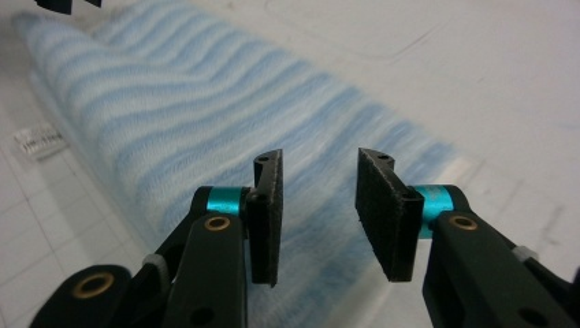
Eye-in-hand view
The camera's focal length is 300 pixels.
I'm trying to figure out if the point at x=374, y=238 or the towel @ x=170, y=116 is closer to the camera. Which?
point at x=374, y=238
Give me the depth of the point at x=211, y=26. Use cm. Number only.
24.0
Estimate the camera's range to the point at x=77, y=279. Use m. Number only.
0.052
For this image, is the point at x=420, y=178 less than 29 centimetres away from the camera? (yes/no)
yes
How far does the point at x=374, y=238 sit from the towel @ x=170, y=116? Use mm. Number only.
142
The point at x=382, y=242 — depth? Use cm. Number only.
8.3
